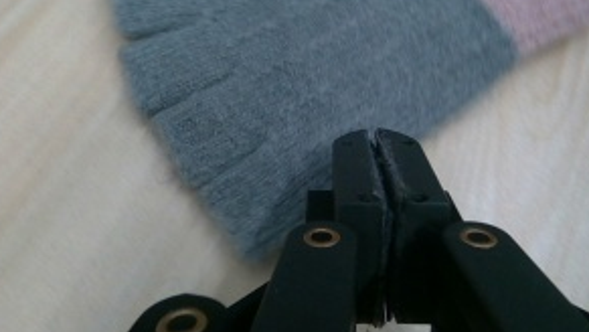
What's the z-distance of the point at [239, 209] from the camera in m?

0.098 m

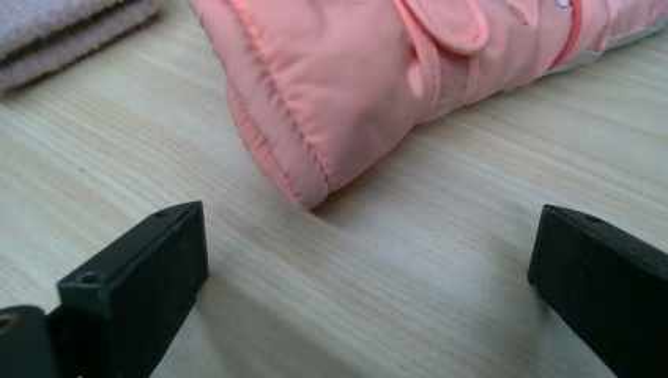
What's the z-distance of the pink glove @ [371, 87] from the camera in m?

0.082 m

